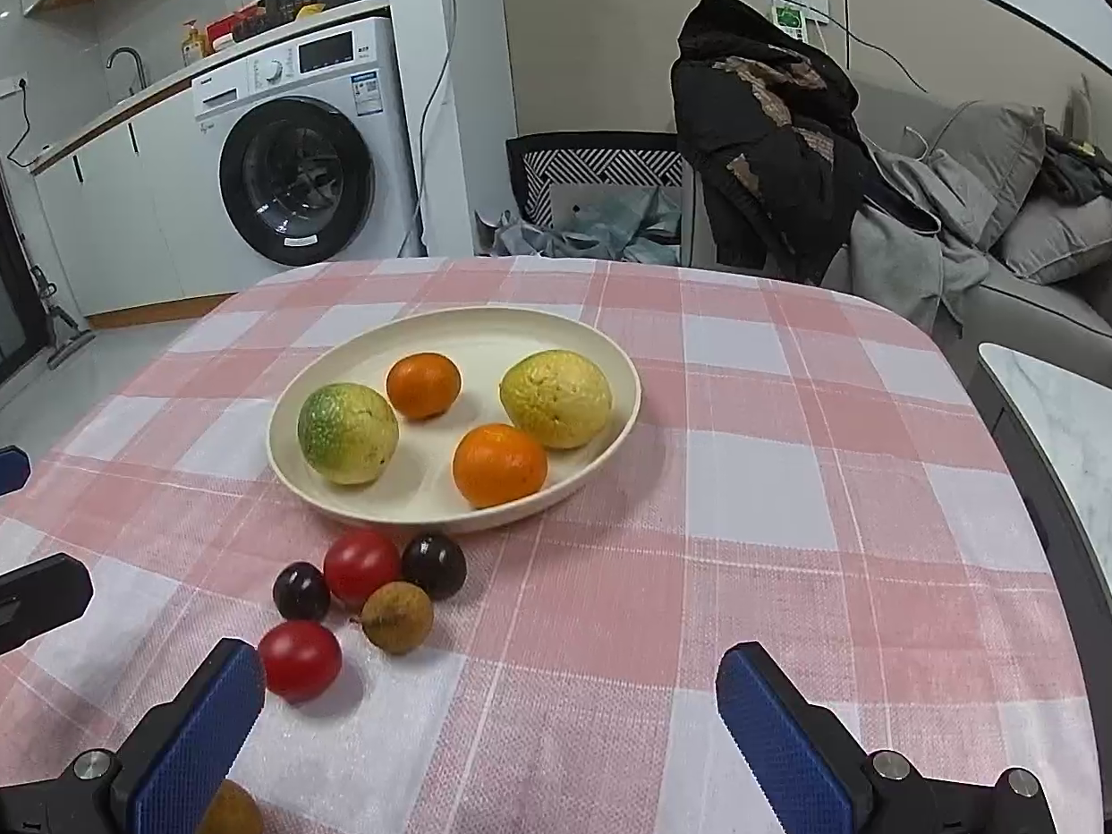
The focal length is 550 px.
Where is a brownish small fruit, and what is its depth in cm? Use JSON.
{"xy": [398, 618], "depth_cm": 18.5}
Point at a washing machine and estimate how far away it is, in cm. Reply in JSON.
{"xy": [303, 122], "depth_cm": 103.2}
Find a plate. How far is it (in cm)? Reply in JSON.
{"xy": [482, 339], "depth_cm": 34.6}
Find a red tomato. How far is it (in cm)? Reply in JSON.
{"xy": [298, 654], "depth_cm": 17.3}
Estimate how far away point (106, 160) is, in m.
1.288
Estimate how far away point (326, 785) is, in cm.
16.1
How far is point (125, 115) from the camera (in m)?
1.161
